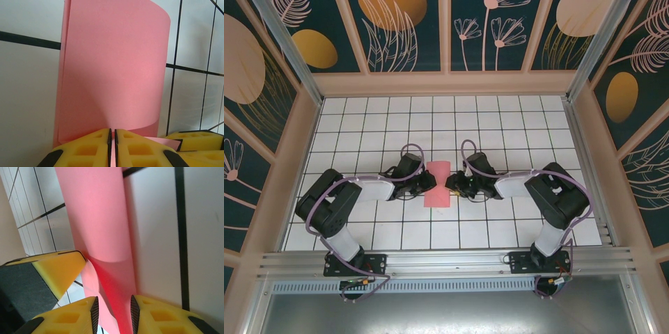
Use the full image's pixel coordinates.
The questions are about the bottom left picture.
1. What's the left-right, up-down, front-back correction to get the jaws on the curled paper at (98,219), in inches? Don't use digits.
Zero inches left, two inches up and one inch forward.
